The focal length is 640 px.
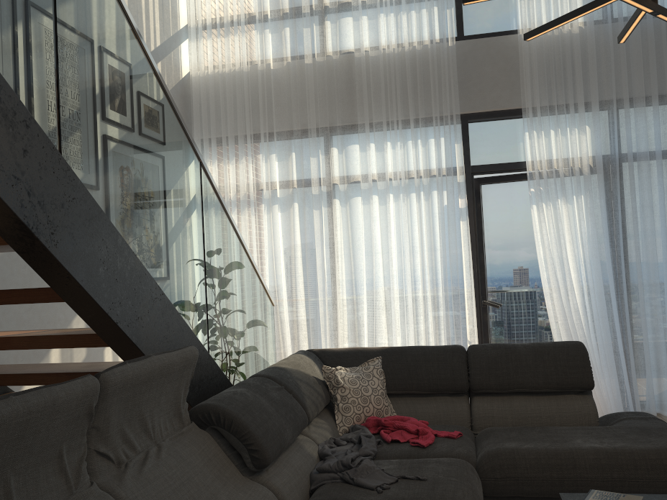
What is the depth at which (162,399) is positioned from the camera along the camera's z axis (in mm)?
2076

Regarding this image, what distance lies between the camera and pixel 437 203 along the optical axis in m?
5.30

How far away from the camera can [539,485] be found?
268 centimetres

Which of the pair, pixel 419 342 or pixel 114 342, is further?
pixel 419 342

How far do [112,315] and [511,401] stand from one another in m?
2.23

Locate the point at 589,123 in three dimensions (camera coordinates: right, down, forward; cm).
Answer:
(201, -99, 500)

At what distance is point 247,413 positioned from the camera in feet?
7.82

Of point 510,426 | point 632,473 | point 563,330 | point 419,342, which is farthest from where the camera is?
point 419,342

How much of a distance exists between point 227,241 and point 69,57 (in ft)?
4.55

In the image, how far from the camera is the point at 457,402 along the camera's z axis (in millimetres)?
3460

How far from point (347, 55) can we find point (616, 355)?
10.7ft

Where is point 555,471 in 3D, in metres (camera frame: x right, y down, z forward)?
(0.93, 0.93, 2.67)

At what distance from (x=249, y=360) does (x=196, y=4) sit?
362cm

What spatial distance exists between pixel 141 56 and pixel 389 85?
3.16 metres

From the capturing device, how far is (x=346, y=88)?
18.0 feet

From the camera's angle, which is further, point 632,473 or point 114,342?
point 632,473

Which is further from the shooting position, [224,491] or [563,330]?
[563,330]

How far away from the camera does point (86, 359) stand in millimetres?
3947

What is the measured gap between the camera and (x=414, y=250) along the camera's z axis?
5310mm

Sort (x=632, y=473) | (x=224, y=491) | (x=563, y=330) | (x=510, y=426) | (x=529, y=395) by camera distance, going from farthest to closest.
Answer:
1. (x=563, y=330)
2. (x=529, y=395)
3. (x=510, y=426)
4. (x=632, y=473)
5. (x=224, y=491)

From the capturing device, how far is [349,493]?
235 cm

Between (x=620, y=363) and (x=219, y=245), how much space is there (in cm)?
334

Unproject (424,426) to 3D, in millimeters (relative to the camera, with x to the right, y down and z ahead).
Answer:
(437, 853, 3071)
